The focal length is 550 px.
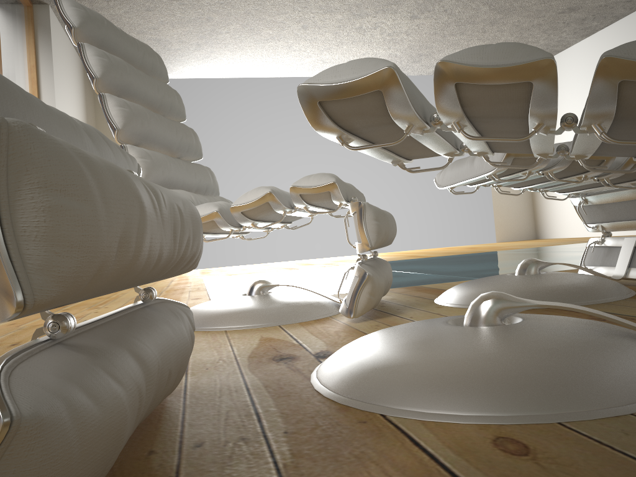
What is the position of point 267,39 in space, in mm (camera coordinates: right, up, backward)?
(-548, 1977, -5962)

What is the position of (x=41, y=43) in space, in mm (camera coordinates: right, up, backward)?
(-2369, 1535, -4725)

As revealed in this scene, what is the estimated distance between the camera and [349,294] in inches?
54.6

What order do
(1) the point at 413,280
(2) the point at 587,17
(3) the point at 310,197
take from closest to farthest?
(3) the point at 310,197, (1) the point at 413,280, (2) the point at 587,17

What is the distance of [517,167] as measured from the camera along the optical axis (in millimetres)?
994

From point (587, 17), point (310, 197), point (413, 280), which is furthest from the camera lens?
point (587, 17)

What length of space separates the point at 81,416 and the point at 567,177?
1467mm

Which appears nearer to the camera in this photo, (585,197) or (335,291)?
(585,197)

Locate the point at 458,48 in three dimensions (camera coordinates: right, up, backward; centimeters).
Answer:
(173, 213, -676)

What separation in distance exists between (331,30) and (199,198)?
4.69 metres

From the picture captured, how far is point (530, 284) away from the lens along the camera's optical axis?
1.47 metres

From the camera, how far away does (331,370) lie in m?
0.80

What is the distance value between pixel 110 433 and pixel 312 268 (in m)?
4.13

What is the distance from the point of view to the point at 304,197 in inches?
55.8

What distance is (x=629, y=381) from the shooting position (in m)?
0.62

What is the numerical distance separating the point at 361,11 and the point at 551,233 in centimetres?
427

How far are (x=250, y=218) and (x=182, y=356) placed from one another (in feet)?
2.63

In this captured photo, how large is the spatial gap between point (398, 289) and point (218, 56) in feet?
16.2

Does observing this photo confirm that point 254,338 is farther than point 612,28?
No

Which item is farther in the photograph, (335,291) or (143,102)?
(335,291)

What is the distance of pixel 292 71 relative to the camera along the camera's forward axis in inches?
281

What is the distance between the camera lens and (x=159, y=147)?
1750 mm

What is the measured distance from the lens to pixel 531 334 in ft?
2.43
